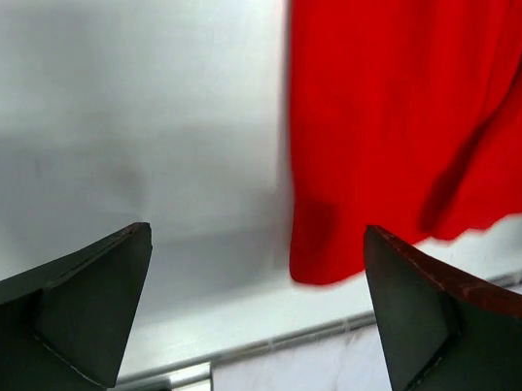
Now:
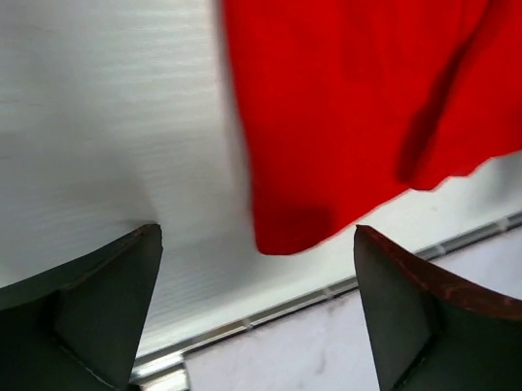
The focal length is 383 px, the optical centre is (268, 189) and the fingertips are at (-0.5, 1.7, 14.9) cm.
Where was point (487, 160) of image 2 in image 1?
[502, 220]
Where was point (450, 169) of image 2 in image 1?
[471, 222]
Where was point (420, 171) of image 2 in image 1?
[442, 221]
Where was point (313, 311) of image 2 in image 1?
[331, 340]
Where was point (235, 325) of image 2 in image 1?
[261, 344]
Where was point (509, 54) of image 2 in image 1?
out of view
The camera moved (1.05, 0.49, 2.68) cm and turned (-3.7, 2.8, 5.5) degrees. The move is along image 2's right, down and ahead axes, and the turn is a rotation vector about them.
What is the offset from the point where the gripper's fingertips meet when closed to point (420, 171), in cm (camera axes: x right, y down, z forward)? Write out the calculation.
Match in image 1: (442, 221)
Lens distortion: small, but the shift is too small to rely on once the turn is undone
Depth ≈ 18.5 cm
Right of the camera = (x - centre x) * depth / focal length = (420 - 268) * 18.5 / 383 = 7.3 cm
Down from the camera = (y - centre y) * depth / focal length = (171 - 189) * 18.5 / 383 = -0.9 cm
From the fingertips = (right, down, depth) - fingertips = (7.3, -0.9, 18.5) - (-0.5, 1.7, 14.9) = (7.8, -2.6, 3.6) cm
If I closed now, would that point be between the fingertips? no
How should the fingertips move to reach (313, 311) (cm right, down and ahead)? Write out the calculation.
Match in image 1: (331, 340)
Lens distortion: small, but the shift is too small to rely on once the turn is undone
Depth ≈ 23.0 cm
Right of the camera = (x - centre x) * depth / focal length = (313 - 268) * 23.0 / 383 = 2.7 cm
Down from the camera = (y - centre y) * depth / focal length = (311 - 189) * 23.0 / 383 = 7.3 cm
From the fingertips = (right, down, depth) - fingertips = (2.7, 7.3, 23.0) - (-0.5, 1.7, 14.9) = (3.2, 5.6, 8.1) cm
If I closed now, would that point be between the fingertips? no
